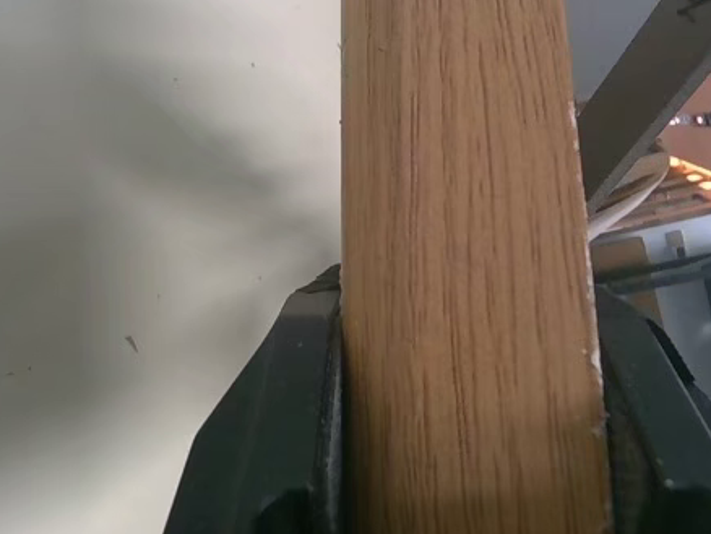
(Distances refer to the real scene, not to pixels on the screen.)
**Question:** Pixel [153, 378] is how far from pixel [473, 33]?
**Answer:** 17.8 centimetres

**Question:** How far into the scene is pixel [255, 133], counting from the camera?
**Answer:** 32.0 centimetres

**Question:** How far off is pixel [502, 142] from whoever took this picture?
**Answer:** 7.4 centimetres

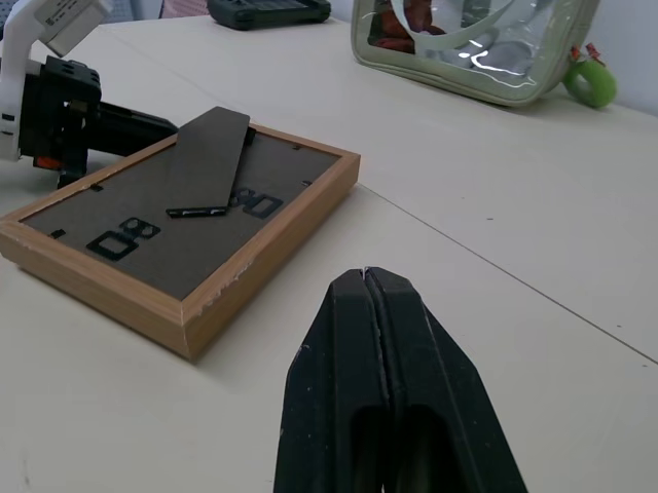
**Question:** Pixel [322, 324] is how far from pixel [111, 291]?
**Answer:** 13.2 centimetres

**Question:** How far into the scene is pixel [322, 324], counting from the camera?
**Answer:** 7.5 centimetres

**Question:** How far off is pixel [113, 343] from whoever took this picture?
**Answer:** 17.9 centimetres

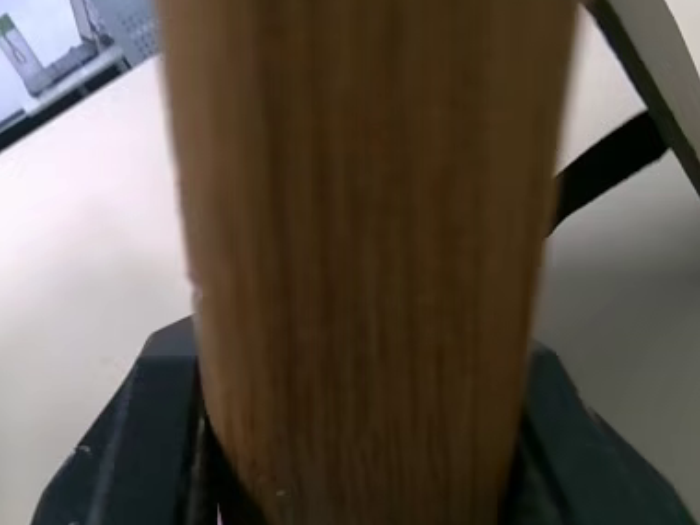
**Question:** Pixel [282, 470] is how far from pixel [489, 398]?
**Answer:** 1.9 centimetres

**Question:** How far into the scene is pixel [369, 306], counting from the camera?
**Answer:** 5.7 centimetres

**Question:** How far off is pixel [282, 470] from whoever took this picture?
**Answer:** 6.4 centimetres

